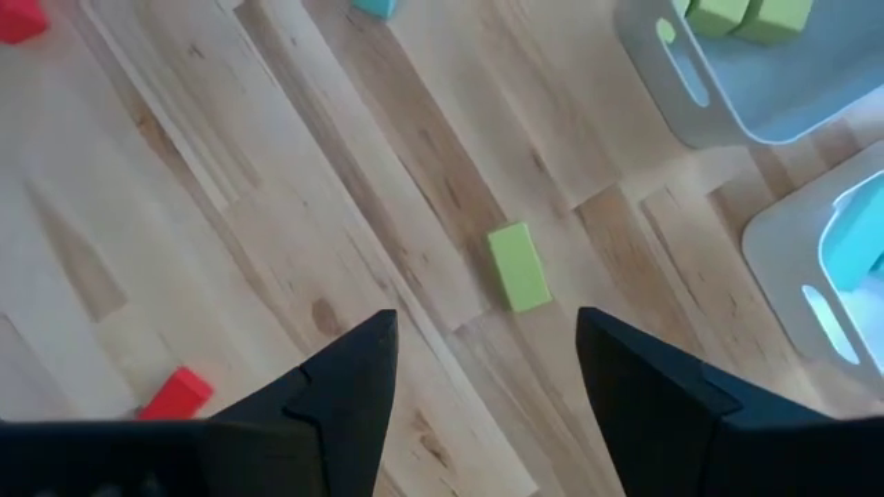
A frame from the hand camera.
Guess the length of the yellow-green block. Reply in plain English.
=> Approximately 60 millimeters.
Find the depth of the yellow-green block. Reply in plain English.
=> I'd estimate 319 millimeters.
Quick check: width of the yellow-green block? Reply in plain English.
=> Maybe 31 millimeters.
